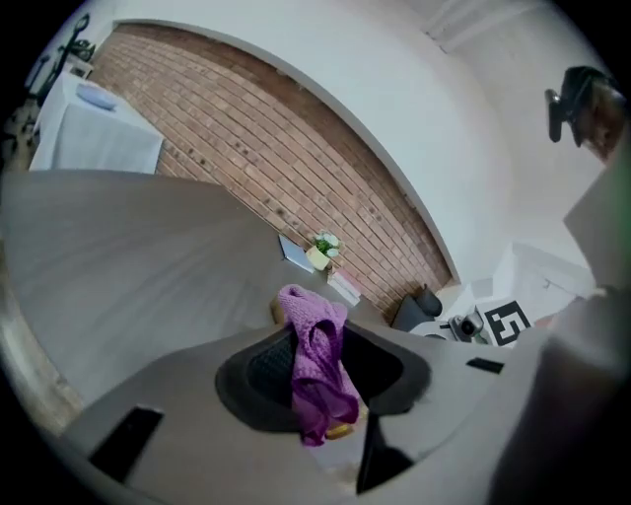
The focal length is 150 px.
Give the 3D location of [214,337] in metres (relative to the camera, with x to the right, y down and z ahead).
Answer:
(-0.115, 0.099, 0.132)

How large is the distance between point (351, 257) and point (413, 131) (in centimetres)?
81.5

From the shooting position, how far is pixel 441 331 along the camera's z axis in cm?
15.0

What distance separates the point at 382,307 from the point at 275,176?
1.169 meters

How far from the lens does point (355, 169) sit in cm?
74.5

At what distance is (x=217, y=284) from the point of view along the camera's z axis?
0.199m

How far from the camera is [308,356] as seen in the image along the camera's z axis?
0.078 metres

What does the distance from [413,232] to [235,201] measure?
1.096 m

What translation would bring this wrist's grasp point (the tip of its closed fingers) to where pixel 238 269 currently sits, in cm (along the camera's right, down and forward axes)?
(-16.4, -1.3, 16.1)

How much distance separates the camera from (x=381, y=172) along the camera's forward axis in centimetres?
76.9

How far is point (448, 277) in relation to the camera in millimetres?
1159

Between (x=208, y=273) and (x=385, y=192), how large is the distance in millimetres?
919

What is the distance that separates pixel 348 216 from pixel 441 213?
611 millimetres

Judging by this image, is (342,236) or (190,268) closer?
(190,268)

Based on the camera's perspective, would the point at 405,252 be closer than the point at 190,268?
No

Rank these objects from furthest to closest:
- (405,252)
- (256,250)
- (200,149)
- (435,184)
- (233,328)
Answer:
(405,252)
(435,184)
(200,149)
(256,250)
(233,328)

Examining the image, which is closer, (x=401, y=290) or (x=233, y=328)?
(x=233, y=328)

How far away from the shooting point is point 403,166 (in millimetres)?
647

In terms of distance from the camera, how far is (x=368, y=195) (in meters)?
0.803

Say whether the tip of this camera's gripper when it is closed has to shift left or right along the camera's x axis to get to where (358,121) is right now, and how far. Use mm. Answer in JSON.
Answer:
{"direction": "right", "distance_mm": 184}

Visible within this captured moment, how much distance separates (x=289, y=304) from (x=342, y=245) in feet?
2.586

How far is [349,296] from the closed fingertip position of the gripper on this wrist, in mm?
580

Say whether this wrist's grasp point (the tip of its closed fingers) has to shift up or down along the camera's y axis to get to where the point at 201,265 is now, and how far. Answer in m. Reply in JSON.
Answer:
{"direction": "up", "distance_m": 0.027}

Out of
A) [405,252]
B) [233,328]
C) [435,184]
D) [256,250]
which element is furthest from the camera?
[405,252]

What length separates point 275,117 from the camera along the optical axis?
0.593 meters

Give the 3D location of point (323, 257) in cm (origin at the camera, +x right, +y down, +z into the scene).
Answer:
(3.0, 4.0, 70.2)

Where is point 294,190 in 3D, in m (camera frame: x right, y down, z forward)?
(-0.119, -0.301, 0.729)
